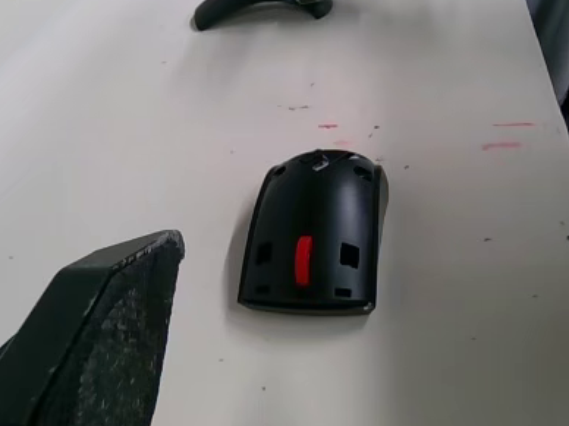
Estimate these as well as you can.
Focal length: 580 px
Operator: How long would a straight line from the spot at pixel (428, 376) to the spot at pixel (273, 82) be (cm)? Number only.
Robot: 23.9
Operator: For the spot at pixel (428, 376) and the spot at pixel (521, 38), which is farther from the camera?
Robot: spot at pixel (521, 38)
Operator: Could you estimate how far the spot at pixel (273, 82) is from the camera (cm)? Number only.
Robot: 39.0
Operator: Tell me which of the spot at pixel (280, 413) and the spot at pixel (53, 290) is more distant from the lens.
Robot: spot at pixel (280, 413)
Operator: Tell me the distance from the viewpoint to the spot at pixel (157, 290). [cm] Number only.
Robot: 9.3
Operator: Can you tell how far the spot at pixel (128, 116) is from the camera (cm)? Number only.
Robot: 39.0
Operator: How far is the spot at pixel (521, 38) away from the spot at pixel (53, 290) (cm)? Number only.
Robot: 38.4
